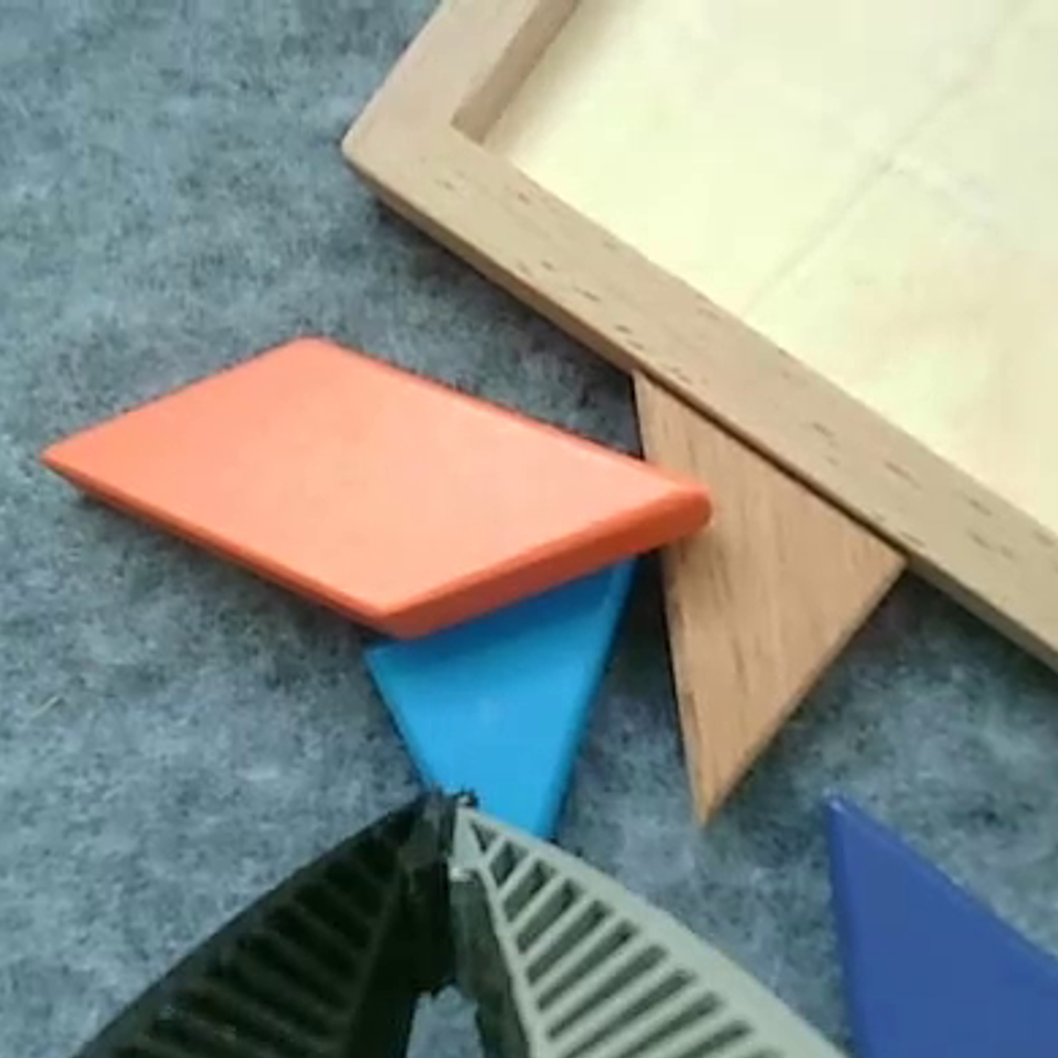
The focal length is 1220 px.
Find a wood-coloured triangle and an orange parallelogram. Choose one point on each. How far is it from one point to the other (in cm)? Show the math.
Wood-coloured triangle: pixel (763, 581), depth ~ 12.0 cm
Orange parallelogram: pixel (370, 484), depth ~ 12.2 cm
Offset in the image plane ~ 4.0 cm
Depth offset = 12.2 - 12.0 = 0.2 cm
Total distance = sqrt(offset in the image plane**2 + depth offset**2) = sqrt(4.0**2 + 0.2**2) = 4.0 cm
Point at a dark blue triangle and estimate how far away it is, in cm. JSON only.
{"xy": [1005, 1048], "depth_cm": 11.4}
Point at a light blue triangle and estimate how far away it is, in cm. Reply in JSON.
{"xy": [505, 693], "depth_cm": 12.4}
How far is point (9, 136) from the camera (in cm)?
14.7
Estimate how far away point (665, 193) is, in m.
0.13
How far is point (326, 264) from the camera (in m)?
0.14
